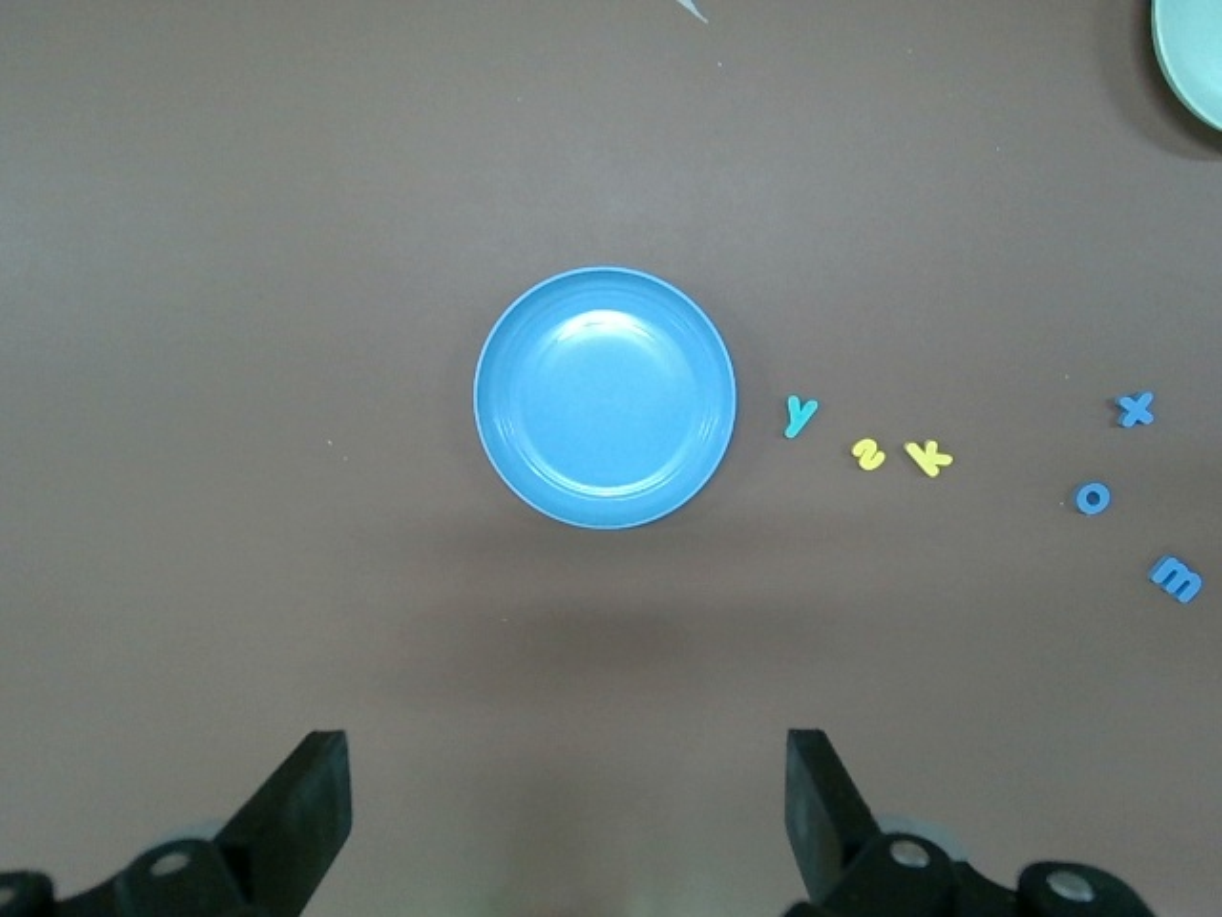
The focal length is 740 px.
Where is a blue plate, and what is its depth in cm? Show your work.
Pixel: (604, 373)
Endpoints: (474, 398), (734, 398)
Size in the image = 734 - 474 = 260 px
Actual size ≈ 19.6 cm
Depth = focal length * actual size / size in the image = 740 * 19.6 / 260 = 55.8 cm
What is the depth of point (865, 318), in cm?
56.4
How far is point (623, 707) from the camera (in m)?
0.621
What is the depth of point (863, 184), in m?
0.549
